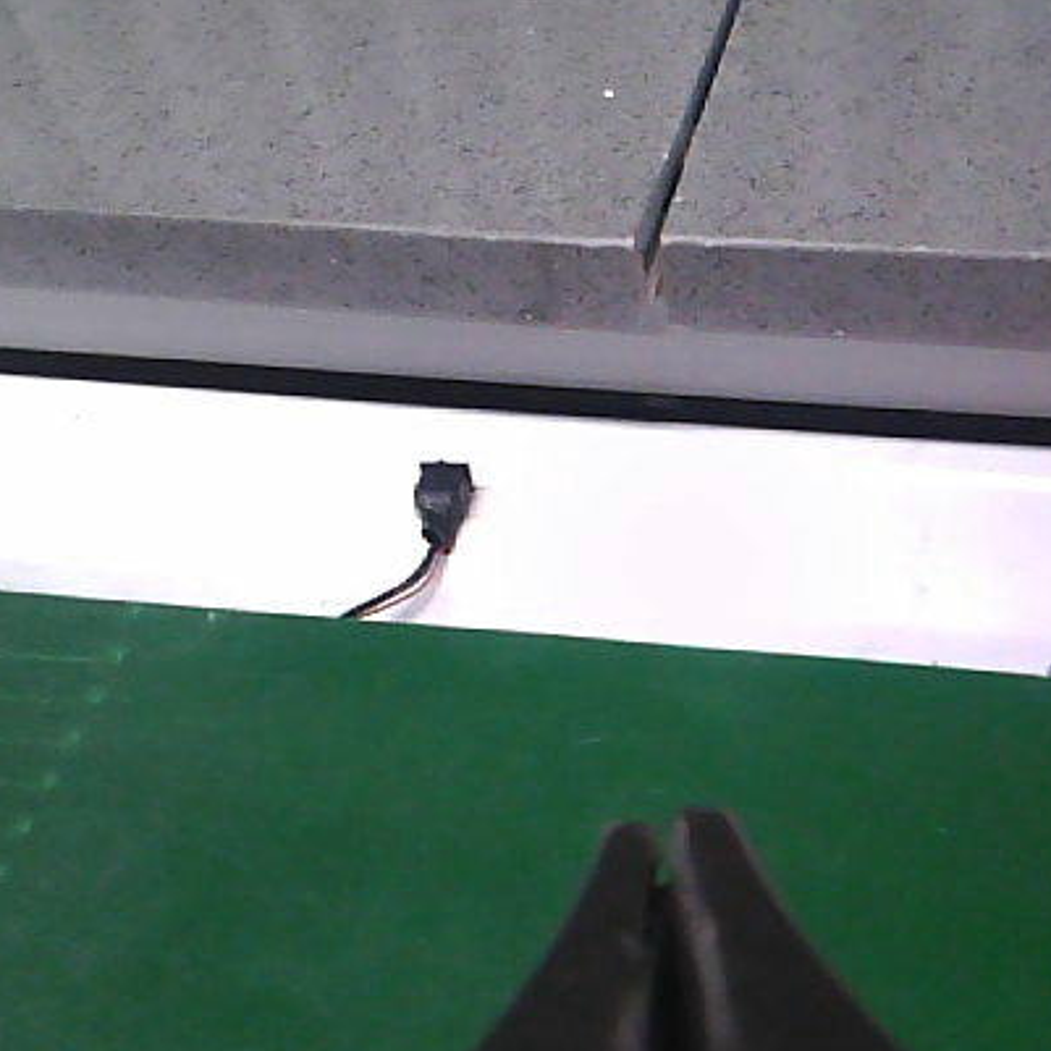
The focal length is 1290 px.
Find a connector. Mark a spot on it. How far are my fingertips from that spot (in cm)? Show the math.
Where the fingertips would meet: pixel (688, 922), depth ≈ 11.7 cm
Connector: pixel (444, 491), depth ≈ 50.7 cm
Forward = object depth - fingertip depth = 50.7 - 11.7 = 39.0 cm
Right of the fingertips ≈ -8.6 cm
Down from the fingertips ≈ -6.2 cm
Straight-line distance = √(forward² + right² + down²) = √(39.0² + (-8.6)² + (-6.2)²) = 40.4 cm
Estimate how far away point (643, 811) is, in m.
0.34
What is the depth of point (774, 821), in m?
0.34
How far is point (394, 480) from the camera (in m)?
0.54
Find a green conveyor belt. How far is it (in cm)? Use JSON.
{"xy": [224, 860], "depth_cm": 34.0}
